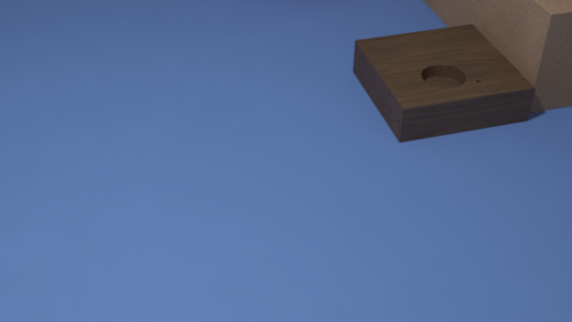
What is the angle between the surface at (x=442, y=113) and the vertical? 0 deg
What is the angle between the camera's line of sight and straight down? 52 deg
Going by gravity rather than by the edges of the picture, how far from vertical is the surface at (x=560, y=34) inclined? 0 deg
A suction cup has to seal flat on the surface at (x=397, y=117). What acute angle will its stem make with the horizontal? 0 deg
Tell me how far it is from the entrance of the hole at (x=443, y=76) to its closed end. 1.3 cm
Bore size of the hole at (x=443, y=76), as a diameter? 4.2 cm
